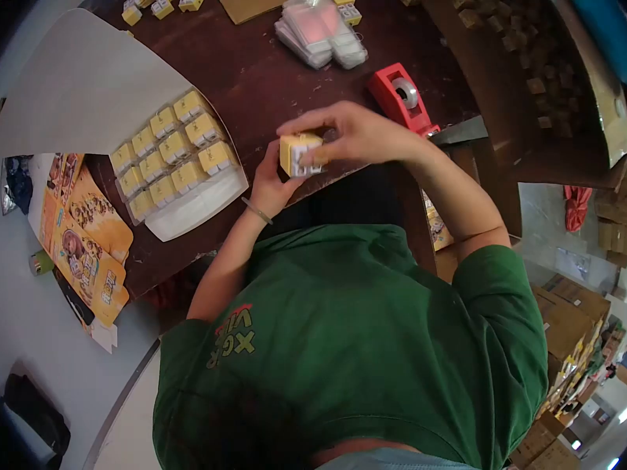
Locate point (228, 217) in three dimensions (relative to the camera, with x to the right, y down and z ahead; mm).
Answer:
(-151, -30, 409)

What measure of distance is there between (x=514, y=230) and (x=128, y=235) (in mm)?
1163

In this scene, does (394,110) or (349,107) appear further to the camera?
(394,110)

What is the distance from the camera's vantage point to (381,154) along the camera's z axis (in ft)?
0.777

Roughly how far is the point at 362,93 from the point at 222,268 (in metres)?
0.406

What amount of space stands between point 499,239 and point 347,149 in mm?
258

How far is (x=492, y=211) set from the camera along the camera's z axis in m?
0.279

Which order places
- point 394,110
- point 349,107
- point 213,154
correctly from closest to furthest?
point 349,107
point 213,154
point 394,110

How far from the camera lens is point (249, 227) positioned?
1.226 feet

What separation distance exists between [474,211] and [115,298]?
0.760 m

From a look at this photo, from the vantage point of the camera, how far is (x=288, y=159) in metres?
0.272

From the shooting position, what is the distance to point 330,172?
1.367 ft

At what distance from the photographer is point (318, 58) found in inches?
13.63

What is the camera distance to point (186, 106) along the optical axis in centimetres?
30.2

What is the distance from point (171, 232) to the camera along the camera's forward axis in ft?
1.310

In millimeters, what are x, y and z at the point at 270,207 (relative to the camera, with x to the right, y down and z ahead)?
(-67, -43, 371)

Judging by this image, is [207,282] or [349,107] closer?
[349,107]

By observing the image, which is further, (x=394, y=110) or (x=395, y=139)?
(x=394, y=110)

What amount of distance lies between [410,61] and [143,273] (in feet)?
2.443

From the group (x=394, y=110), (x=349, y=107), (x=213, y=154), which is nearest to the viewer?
(x=349, y=107)

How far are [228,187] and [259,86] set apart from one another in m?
0.196

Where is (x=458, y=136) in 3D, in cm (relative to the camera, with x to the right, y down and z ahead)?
(74.1, -51.2, 100.3)

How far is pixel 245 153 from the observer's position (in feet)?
1.319
